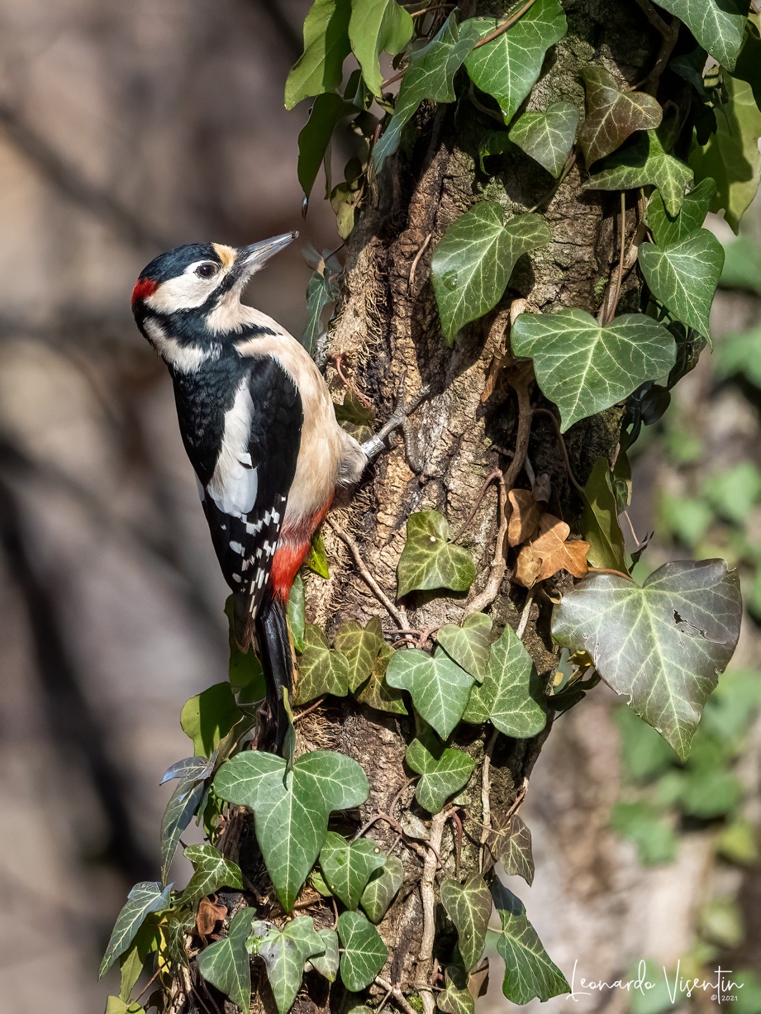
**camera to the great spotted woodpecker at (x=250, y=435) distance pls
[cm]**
Approx. 52.7 cm.

